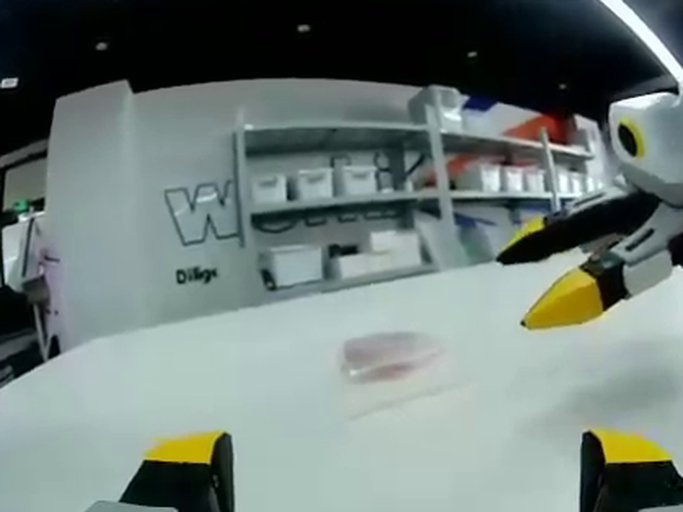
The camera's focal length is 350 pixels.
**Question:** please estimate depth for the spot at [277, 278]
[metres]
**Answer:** 2.54

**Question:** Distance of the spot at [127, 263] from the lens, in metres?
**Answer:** 2.43

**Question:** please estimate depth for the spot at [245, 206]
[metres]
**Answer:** 2.27

